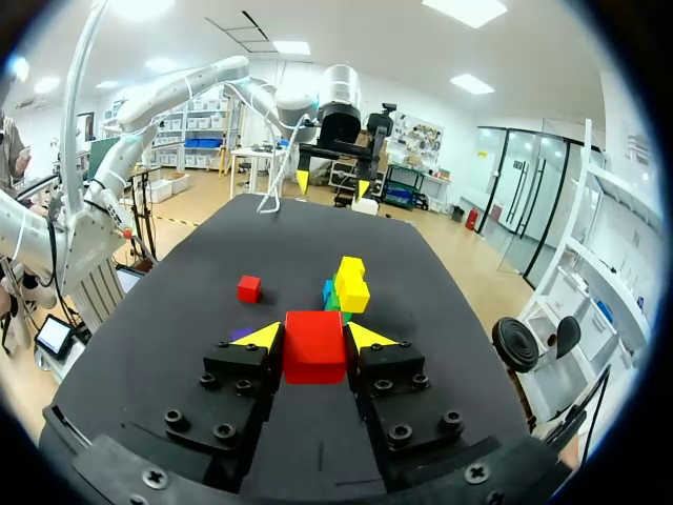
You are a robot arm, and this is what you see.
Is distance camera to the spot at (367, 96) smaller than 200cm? Nope.
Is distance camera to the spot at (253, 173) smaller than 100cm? Nope.
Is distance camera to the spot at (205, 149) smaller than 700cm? Yep.
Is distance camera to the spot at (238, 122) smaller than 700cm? Yep.
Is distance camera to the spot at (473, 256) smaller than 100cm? Nope.
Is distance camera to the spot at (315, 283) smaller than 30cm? Nope.
